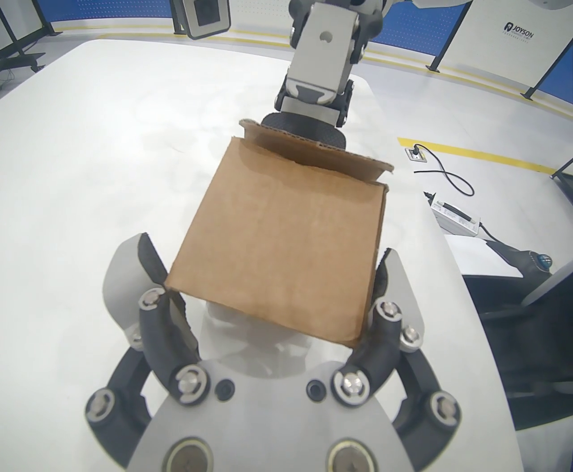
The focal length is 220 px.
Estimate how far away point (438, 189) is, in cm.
118.7
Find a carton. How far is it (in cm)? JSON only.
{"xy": [287, 250], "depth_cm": 9.5}
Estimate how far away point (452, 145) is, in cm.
147.0
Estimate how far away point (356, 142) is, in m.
0.30
